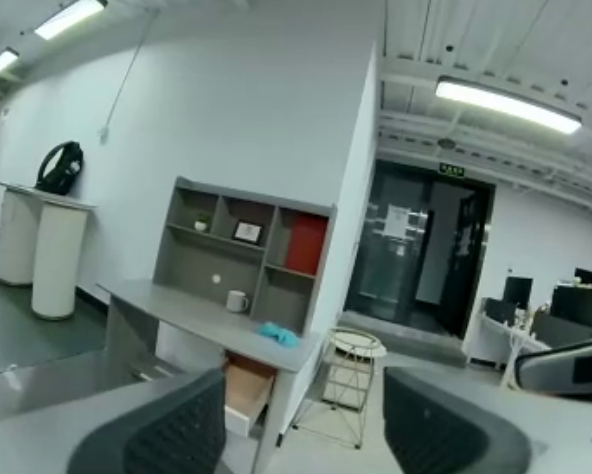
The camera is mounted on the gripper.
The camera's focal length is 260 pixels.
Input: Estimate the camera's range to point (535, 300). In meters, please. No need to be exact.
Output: 3.0
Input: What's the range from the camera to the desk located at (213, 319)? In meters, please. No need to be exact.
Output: 1.1
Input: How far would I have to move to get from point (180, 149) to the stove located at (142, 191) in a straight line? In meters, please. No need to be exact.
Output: Stove not visible
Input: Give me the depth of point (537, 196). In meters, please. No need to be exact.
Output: 3.1
